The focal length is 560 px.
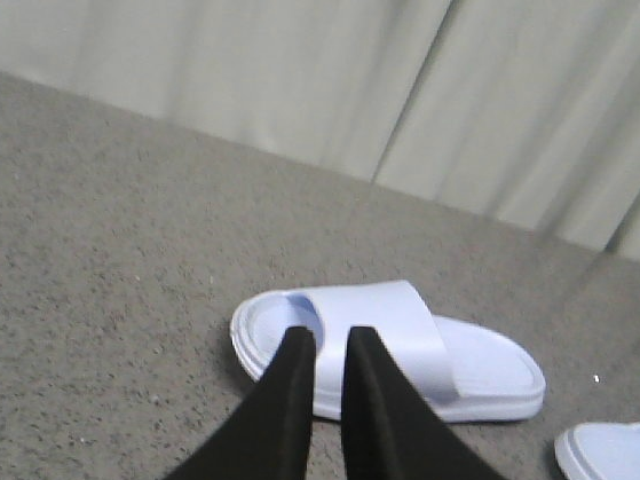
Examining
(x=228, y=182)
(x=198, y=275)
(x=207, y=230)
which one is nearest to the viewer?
(x=198, y=275)

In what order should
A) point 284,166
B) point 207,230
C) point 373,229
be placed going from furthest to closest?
1. point 284,166
2. point 373,229
3. point 207,230

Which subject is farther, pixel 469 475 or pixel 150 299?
pixel 150 299

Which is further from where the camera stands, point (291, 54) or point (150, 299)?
point (291, 54)

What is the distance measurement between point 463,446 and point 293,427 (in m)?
0.023

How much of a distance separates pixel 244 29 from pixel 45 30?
19.5cm

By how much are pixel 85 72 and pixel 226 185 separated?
0.648 feet

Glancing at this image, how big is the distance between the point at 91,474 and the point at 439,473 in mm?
239

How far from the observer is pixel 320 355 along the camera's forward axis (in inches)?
12.91

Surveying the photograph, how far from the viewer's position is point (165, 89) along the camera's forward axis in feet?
2.010

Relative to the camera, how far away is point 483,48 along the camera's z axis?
2.072ft

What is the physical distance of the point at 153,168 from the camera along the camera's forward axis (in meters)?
0.516

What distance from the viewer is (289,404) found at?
0.274 ft

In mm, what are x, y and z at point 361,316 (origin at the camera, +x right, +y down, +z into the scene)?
(26, 48, 357)

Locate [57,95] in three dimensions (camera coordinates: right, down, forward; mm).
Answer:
(-262, -145, 567)

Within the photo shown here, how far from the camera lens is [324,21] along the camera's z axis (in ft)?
1.961

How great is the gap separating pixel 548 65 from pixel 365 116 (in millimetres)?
238

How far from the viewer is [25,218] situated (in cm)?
39.0

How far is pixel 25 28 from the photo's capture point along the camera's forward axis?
55.2 cm

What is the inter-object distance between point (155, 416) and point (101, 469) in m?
0.038

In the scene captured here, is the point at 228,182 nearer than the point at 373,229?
Yes

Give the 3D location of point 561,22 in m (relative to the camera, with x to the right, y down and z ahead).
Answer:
(0.286, -0.258, 0.655)

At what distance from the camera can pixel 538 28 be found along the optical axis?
652 millimetres
